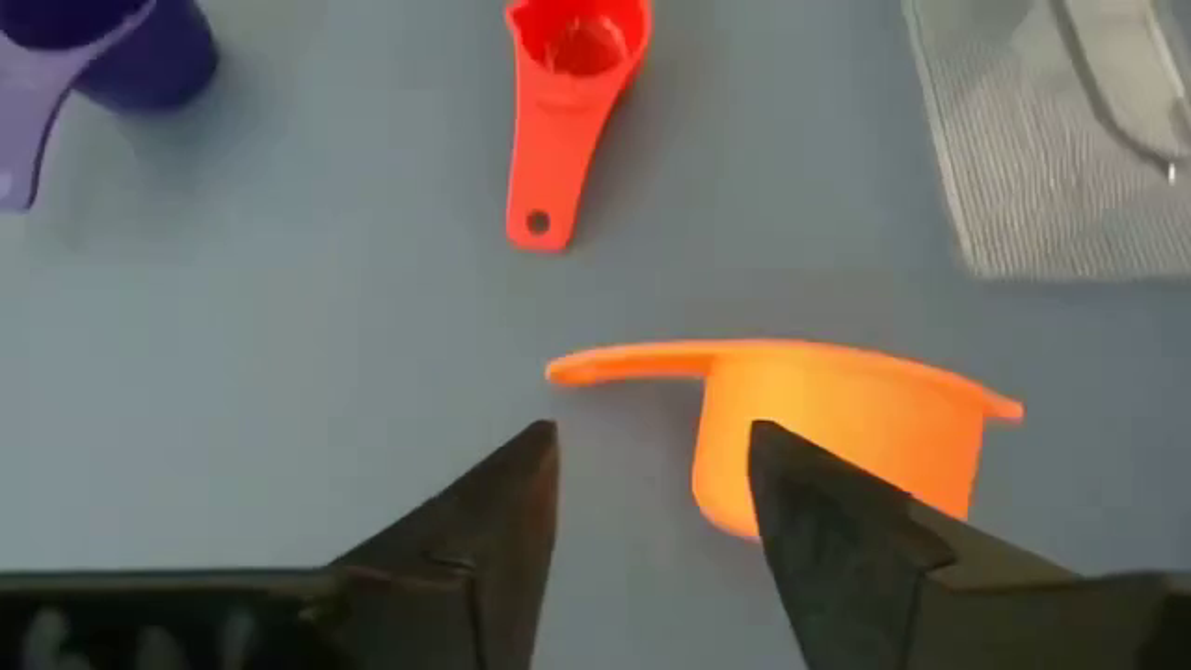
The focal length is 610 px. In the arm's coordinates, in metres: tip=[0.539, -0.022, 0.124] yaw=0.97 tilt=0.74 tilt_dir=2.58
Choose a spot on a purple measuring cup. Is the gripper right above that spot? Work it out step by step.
Purple measuring cup: at (121, 49)
Spot straight below the gripper: (642, 518)
Gap right in the picture ≈ -0.208 m
Gap up in the picture ≈ 0.180 m
Picture right, in the arm's axes = (cos(yaw), sin(yaw)) = (cos(0.97), sin(0.97)) = (0.565, 0.825)
Picture up, in the arm's axes = (-sin(yaw), cos(yaw)) = (-0.825, 0.565)
Move = gap right × picture right + gap up × picture up = -0.208 × (0.565, 0.825) + 0.180 × (-0.825, 0.565) = (-0.266, -0.070) m
Target = tip + move = (0.539, -0.022) + (-0.266, -0.070) = (0.273, -0.092) m
Length of the move = √((-0.266)² + (-0.070)²) = 0.275 m
Lined up (within 0.02 m)? 0.275 ≥ 0.02, so no
